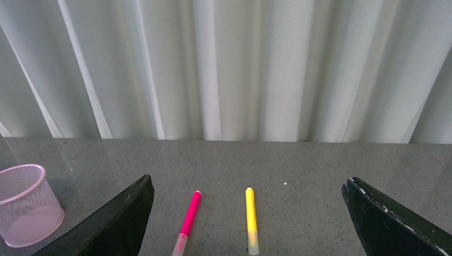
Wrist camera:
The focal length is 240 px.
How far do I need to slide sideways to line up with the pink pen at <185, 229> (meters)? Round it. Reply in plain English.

The horizontal offset in the image from the tool tip to the pink pen at <185, 229> is 0.08 meters left.

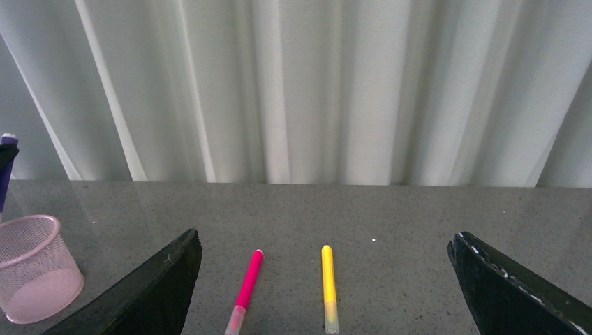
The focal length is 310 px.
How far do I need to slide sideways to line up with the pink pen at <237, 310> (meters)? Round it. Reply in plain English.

The horizontal offset in the image from the tool tip to the pink pen at <237, 310> is 0.08 meters left.

